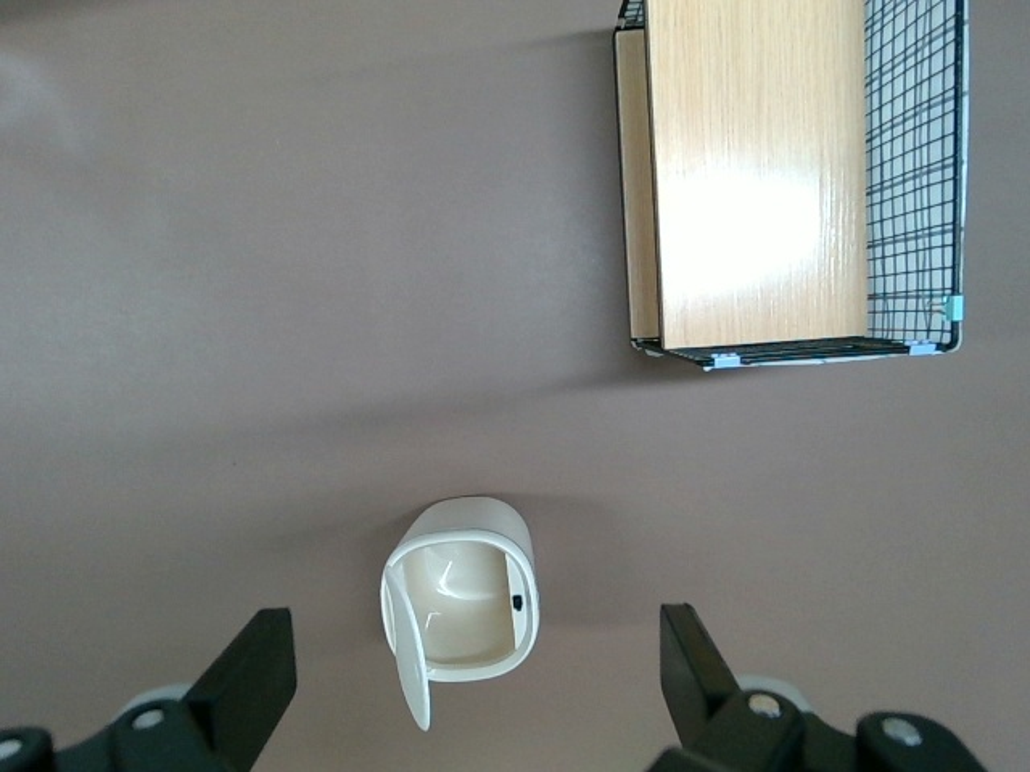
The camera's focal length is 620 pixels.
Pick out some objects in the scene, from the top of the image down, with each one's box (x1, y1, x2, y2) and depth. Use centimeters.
light wooden board: [647, 0, 867, 349]; 46.3 cm
black wire basket: [632, 0, 969, 370]; 41.4 cm
light wooden board: [615, 29, 660, 338]; 58.2 cm
white plastic container: [381, 497, 539, 730]; 52.2 cm

